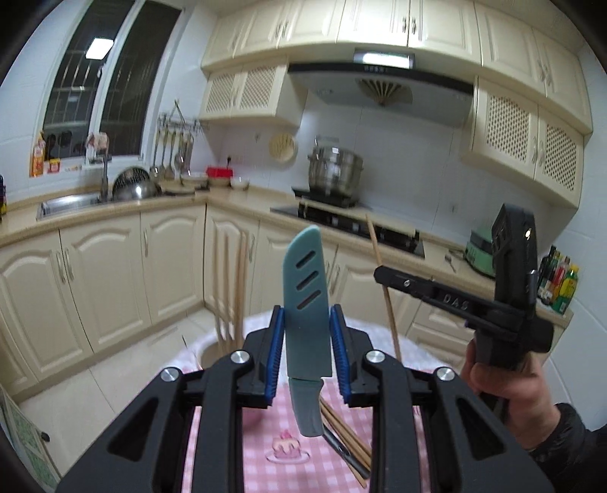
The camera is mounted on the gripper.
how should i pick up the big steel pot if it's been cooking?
Let it cool or use heat protection, and lift it level by both handles.
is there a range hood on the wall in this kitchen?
yes, there is
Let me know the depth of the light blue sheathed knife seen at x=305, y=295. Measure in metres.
0.121
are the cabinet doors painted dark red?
No, they're a cream color.
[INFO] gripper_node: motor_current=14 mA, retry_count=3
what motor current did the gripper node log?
14 mA
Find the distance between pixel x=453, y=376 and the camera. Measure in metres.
0.064
